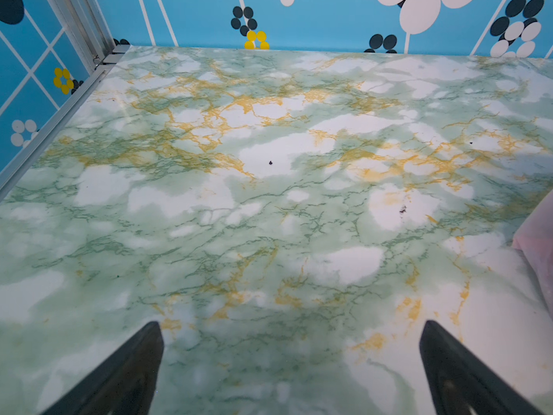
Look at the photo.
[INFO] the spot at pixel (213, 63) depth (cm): 33.7
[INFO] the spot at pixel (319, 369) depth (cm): 15.3
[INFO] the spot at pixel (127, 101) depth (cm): 29.3
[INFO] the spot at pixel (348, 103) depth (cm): 28.5
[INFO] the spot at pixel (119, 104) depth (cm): 29.1
